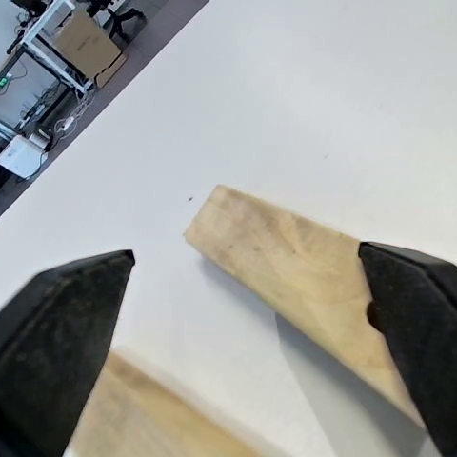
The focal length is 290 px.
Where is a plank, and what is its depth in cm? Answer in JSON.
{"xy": [297, 262], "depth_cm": 11.3}
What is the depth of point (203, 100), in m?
0.245
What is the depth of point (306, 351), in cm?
11.1
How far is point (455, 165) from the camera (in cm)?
11.4
